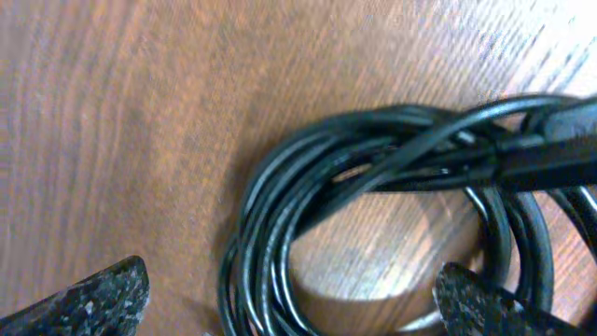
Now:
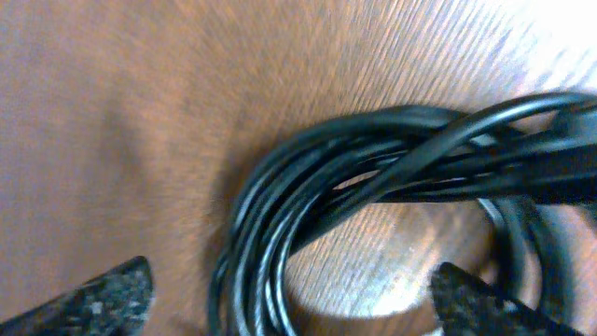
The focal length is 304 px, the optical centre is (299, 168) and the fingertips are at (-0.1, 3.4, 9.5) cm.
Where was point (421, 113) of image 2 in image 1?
[412, 112]
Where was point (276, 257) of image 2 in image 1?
[281, 241]
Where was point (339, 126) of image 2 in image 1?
[339, 123]
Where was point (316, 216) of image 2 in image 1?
[317, 204]
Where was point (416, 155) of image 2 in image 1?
[407, 149]
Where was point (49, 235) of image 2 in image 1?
[77, 221]
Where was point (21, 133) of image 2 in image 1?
[54, 127]
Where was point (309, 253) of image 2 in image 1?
[312, 239]
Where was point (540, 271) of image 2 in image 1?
[519, 259]
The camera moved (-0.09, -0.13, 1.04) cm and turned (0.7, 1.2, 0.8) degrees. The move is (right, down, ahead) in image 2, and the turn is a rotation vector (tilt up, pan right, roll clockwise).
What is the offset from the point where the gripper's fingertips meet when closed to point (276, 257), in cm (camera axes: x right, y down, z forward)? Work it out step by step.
In image 1: (281, 241)
Lens distortion: small
Without the rotation = (281, 241) rotated by (-0.7, -1.2, -0.8) degrees = (276, 245)
Shift in y = 245 - 257 = -12 px
Pixels from centre = 245 - 168 = 77 px
Depth = (focal length * move down - pixels from centre * move ahead) / shift = (304 * (-0.13) - 77 * 1.04) / (-12) = (-39.52 - 80.08) / (-12) = -119.6 / (-12) = 10.0 cm
Right of the camera = (x - centre x) * depth / focal length = (276 - 299) * 10.0 / 304 = -0.8 cm
Down from the camera = (y - centre y) * depth / focal length = (257 - 168) * 10.0 / 304 = 2.9 cm
Offset = (right, down, depth) - fingertips = (-0.8, 2.9, 10.0) - (-0.1, 3.4, 9.5) = (-0.7, -0.5, 0.5) cm
Is that point where the fingertips would close? maybe
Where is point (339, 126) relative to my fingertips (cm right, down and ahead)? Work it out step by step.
In image 1: (339, 123)
Lens distortion: small
Without the rotation = (339, 123) rotated by (-0.7, -1.2, -0.8) degrees = (332, 126)
Shift in x = 332 - 339 = -7 px, too small to triangulate
Depth by eye ≈ 9.3 cm
Right of the camera = (x - centre x) * depth / focal length = (339 - 299) * 9.3 / 304 = 1.2 cm
Down from the camera = (y - centre y) * depth / focal length = (126 - 168) * 9.3 / 304 = -1.3 cm
Offset = (right, down, depth) - fingertips = (1.2, -1.3, 9.3) - (-0.1, 3.4, 9.5) = (1.3, -4.7, -0.2) cm
Is that point where the fingertips would close? no
